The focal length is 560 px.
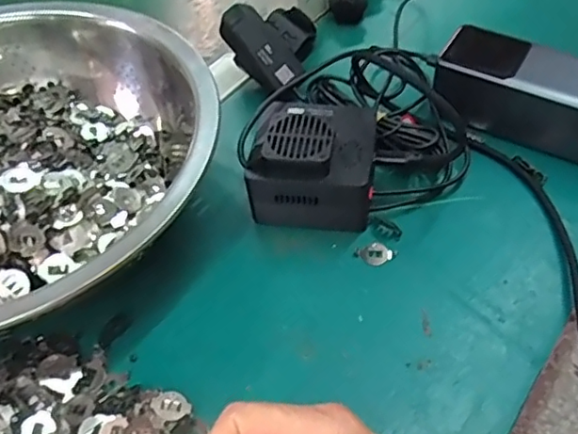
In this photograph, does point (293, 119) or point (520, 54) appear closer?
point (293, 119)

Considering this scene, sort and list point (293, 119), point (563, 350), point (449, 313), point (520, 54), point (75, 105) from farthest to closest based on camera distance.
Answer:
point (563, 350) → point (75, 105) → point (520, 54) → point (293, 119) → point (449, 313)

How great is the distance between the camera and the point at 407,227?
36.2 cm

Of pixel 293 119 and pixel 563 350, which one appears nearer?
pixel 293 119

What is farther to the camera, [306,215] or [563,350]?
[563,350]

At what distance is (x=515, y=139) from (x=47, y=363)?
336mm

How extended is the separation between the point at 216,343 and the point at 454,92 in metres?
0.242

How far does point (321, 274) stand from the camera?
0.348m

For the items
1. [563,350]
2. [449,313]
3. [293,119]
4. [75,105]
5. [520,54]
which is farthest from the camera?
[563,350]

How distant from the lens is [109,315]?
34.5 centimetres

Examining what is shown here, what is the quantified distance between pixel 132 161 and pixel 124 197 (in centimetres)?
5.0

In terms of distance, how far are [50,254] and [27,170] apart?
0.052m

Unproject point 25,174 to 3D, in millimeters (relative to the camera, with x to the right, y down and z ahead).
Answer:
(-146, -23, 334)

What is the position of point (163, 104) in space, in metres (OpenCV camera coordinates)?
(-0.087, -0.078, 0.413)

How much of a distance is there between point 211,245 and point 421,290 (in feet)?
0.456

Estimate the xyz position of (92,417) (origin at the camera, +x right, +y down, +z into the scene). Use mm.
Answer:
(-99, 103, 295)

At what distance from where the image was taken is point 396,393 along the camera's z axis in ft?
0.964

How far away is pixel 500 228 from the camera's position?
1.180 feet

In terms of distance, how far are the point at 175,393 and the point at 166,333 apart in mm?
45

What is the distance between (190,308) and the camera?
347 mm

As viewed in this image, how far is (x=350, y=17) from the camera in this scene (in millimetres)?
509

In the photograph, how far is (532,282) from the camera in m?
0.328

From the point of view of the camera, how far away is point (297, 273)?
35.0 cm
